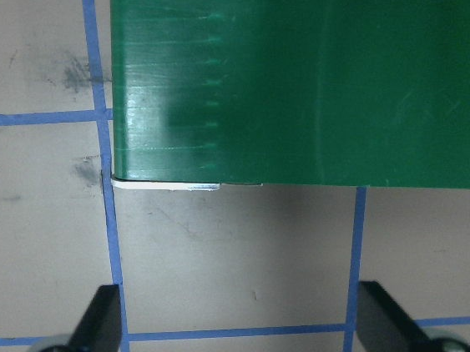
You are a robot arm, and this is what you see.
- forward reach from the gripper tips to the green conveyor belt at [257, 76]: 12 cm
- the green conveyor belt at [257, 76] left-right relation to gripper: Right
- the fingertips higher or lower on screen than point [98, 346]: Higher
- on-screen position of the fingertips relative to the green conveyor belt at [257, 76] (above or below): Below
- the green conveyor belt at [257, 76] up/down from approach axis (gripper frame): Up 10 cm
